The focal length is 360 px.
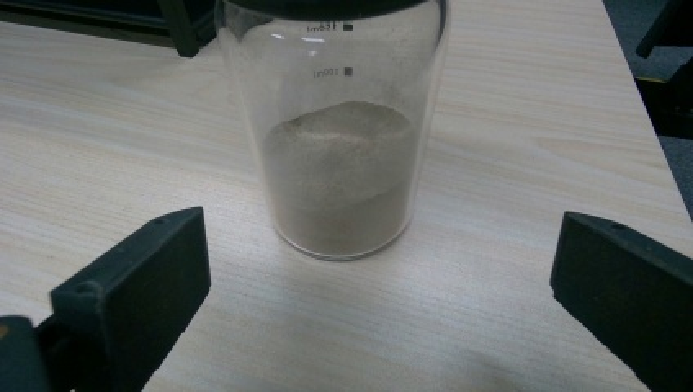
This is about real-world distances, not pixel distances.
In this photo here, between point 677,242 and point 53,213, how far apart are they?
0.265 meters

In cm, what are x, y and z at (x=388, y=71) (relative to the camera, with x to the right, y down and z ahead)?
(1.0, -2.9, 8.2)

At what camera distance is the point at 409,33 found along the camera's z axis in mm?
81

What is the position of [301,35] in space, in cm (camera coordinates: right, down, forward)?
(-1.0, -3.6, 7.8)

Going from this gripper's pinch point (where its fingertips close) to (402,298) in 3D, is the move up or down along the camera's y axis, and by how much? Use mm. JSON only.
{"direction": "down", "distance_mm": 29}

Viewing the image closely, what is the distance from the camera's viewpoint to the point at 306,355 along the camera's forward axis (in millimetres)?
117

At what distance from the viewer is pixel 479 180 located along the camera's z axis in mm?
166

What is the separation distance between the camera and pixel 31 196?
161 mm

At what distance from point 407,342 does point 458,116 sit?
0.127 meters

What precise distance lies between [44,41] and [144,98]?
11.9cm

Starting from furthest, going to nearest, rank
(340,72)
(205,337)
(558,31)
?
(558,31) → (205,337) → (340,72)

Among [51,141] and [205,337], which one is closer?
[205,337]

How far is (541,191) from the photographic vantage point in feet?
0.530

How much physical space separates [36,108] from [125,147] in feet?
0.238

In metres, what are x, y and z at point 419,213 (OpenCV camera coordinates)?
(0.032, 0.007, 0.155)

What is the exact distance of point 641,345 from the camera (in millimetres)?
69

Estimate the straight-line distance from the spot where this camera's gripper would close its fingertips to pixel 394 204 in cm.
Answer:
1.5

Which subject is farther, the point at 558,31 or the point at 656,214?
the point at 558,31

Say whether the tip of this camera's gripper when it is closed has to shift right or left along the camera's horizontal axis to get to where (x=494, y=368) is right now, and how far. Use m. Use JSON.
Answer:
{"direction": "right", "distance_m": 0.039}

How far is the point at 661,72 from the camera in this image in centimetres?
124.6

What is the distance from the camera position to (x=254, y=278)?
0.135 metres

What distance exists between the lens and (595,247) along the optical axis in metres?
0.077

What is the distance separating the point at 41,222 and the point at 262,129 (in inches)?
4.87

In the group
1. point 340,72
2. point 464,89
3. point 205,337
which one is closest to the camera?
point 340,72

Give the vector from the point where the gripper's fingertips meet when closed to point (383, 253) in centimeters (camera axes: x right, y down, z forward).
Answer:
(0.6, 1.5, 2.9)

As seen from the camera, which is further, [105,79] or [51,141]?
[105,79]
